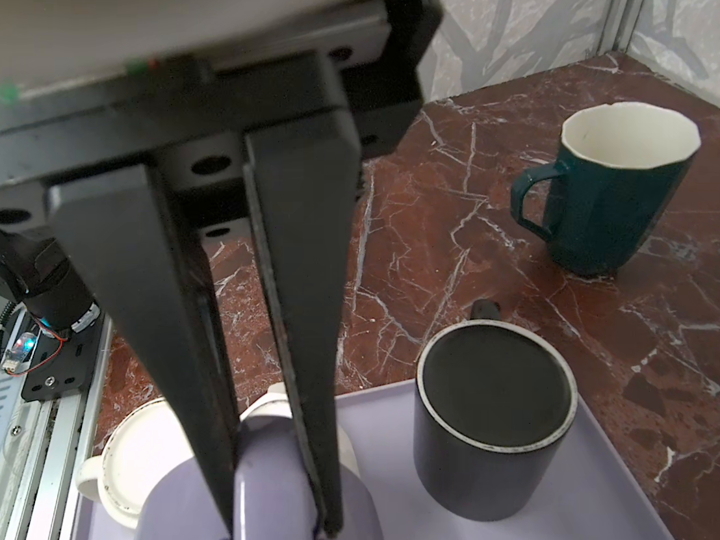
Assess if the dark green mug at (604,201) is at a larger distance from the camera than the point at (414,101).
yes
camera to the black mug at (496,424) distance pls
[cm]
around 24.3 cm
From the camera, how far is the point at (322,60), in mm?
around 81 mm
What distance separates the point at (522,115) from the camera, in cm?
around 63.0 cm
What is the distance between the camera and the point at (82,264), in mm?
around 68 mm
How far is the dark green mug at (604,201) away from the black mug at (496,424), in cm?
around 20.8 cm
